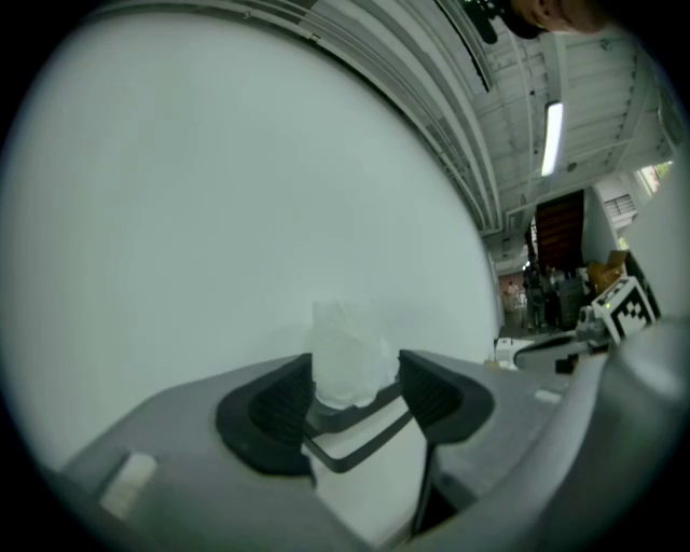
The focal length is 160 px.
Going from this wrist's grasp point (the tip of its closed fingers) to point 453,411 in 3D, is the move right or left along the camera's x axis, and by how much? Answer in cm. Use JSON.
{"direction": "right", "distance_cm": 3.1}

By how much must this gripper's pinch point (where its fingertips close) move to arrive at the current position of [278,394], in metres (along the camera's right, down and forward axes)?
(-0.037, -0.005, -0.056)

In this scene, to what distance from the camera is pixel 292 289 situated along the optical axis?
0.21 meters

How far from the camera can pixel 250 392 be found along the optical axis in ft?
0.14

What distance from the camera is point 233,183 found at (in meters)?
0.18

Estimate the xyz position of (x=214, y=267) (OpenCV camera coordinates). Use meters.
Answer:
(-0.149, -0.007, 0.149)

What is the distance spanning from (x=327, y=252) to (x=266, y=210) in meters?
0.11

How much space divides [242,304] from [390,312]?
28.0 cm

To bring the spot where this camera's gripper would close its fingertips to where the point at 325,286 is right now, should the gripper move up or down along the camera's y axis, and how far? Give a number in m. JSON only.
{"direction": "up", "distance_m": 0.035}

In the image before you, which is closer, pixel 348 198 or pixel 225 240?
pixel 225 240

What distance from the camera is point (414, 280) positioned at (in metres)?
0.45

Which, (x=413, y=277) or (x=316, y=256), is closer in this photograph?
(x=316, y=256)

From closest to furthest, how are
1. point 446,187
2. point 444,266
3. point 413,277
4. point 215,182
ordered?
1. point 215,182
2. point 413,277
3. point 444,266
4. point 446,187

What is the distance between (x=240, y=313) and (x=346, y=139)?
0.50m

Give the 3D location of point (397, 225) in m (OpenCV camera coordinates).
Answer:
(0.137, -0.138, 0.444)

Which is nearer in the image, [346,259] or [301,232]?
[301,232]

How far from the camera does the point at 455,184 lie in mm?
1808

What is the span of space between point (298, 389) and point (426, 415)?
0.06 m

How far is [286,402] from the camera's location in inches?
2.34

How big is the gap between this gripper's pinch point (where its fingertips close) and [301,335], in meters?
0.12

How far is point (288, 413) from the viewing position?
0.06m

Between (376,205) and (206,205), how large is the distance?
1.171ft

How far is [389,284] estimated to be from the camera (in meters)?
0.36

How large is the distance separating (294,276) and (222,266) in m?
0.09

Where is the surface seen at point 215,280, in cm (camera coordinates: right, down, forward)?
(-14.6, 0.7, 14.7)

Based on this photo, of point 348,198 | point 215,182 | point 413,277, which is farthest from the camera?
point 413,277

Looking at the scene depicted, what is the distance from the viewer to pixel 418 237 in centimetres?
52.8
